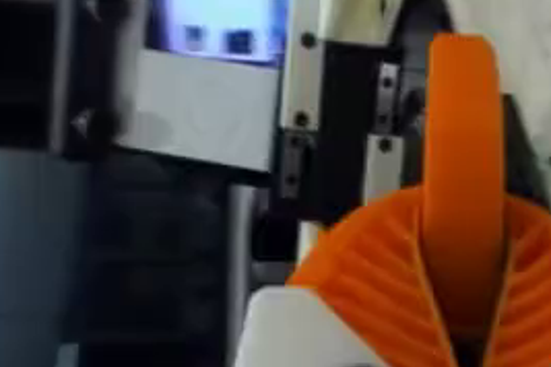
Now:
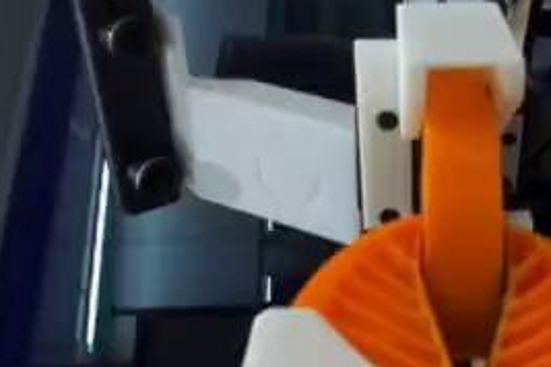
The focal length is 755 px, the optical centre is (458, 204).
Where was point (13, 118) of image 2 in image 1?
out of view
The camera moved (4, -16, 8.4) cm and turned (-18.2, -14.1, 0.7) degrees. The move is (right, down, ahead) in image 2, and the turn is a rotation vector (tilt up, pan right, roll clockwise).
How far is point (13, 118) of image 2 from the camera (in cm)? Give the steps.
Match in image 1: out of view, so can't triangulate
Depth ≈ 211.4 cm
